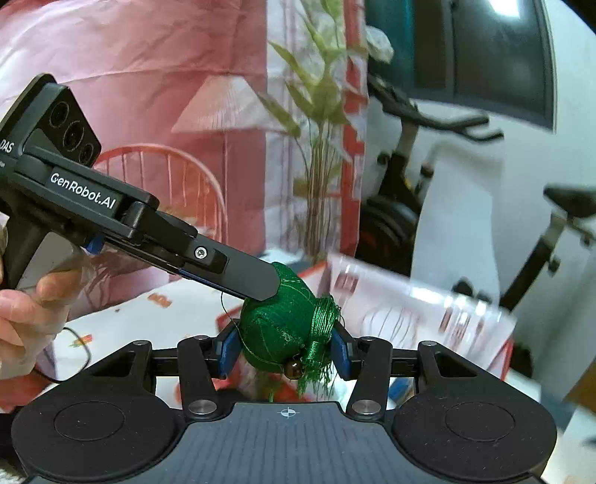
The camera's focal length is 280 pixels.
The vector from the green tasselled sachet @ (278, 328) to pixel (214, 178) has a length of 49 cm.
The green tasselled sachet @ (278, 328) has a depth from the camera of 14 cm.
Relative to the camera, pixel (479, 179) sits at a depth of 85 cm.
From the lens, pixel (209, 356) is about 10 cm away.
The actual distance between pixel (216, 128) and pixel (161, 137) is close to 12 cm.
Pixel (475, 308) sits 28 cm from the camera.
